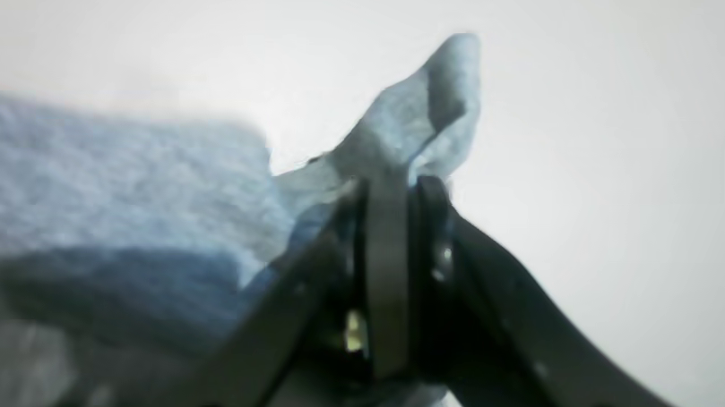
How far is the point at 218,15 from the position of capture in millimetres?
209

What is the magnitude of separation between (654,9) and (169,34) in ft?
0.838

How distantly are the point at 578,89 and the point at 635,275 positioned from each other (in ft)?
0.377

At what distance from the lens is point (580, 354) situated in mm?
63

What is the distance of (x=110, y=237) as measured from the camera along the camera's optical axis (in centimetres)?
17.9

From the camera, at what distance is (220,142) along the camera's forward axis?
204 millimetres

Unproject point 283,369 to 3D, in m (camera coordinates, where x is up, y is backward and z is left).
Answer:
(-0.022, -0.066, 0.010)

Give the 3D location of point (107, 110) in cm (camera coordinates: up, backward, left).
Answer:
(3.3, -19.8, 9.1)

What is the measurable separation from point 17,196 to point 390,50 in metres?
0.151

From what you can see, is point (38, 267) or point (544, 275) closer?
point (38, 267)

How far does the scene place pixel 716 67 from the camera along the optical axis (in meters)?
0.287

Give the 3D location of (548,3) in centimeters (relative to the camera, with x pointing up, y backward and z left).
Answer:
(10.5, -25.2, -9.7)

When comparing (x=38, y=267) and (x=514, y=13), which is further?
(x=514, y=13)

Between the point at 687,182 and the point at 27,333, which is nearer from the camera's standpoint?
the point at 27,333

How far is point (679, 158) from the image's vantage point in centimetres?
27.8

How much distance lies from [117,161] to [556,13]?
0.706 feet

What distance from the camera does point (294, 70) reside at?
8.52 inches

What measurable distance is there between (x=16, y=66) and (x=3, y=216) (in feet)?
0.171

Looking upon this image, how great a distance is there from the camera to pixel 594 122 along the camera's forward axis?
0.855 feet

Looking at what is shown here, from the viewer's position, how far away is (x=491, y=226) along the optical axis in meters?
0.244

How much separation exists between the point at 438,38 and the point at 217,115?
4.14 inches
